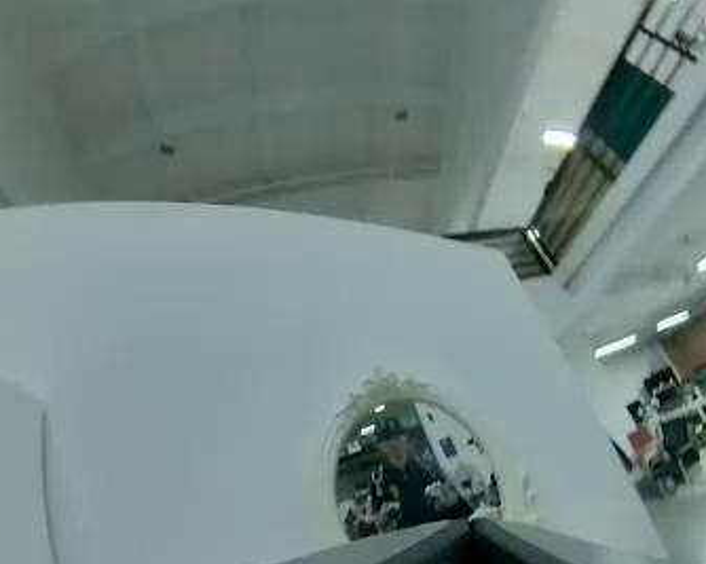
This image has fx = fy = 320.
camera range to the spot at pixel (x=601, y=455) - 75.6 cm
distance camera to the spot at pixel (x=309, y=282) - 129.9 cm
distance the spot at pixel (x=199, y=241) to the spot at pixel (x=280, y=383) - 80.1 cm
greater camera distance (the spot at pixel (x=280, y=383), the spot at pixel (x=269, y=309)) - The spot at pixel (x=269, y=309)
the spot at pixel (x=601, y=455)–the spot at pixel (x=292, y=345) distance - 116.3 cm
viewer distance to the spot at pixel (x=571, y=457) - 76.7 cm
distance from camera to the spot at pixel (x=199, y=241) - 148.4 cm
